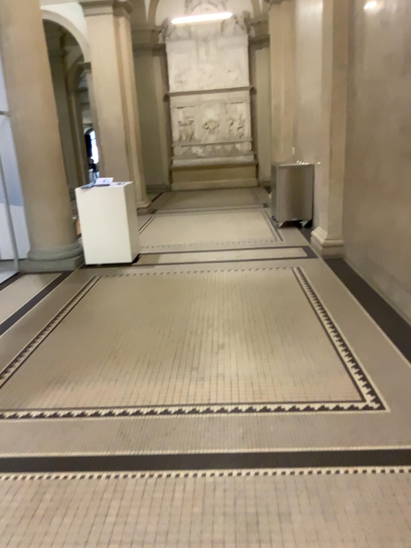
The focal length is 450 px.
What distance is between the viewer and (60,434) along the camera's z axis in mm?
2410

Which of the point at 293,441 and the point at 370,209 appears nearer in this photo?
the point at 293,441

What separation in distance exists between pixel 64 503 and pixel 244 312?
230 centimetres

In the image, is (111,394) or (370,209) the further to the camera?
(370,209)

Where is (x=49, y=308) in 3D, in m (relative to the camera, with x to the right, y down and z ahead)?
(-1.49, 0.39, 4.36)

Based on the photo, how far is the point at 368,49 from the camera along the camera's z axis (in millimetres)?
4184

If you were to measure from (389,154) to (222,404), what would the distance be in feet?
8.42

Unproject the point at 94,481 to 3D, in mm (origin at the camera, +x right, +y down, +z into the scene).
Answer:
(-503, 973, 2066)

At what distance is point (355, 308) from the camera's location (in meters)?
3.90

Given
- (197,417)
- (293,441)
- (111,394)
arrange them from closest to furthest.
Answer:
(293,441)
(197,417)
(111,394)

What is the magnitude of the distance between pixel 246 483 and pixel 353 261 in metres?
3.45

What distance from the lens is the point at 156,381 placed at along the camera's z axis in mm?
2904

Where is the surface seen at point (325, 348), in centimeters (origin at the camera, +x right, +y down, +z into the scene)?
(86, 57, 322)

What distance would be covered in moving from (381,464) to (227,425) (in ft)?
2.51

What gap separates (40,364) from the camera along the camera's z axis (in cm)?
323

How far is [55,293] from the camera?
4.79 meters

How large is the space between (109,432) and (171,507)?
0.64m

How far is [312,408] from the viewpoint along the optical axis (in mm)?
2508

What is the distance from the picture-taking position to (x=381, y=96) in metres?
3.93

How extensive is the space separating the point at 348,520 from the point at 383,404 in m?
0.89

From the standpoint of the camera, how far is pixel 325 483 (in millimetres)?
1960

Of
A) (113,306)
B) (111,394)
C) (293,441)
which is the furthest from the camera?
(113,306)
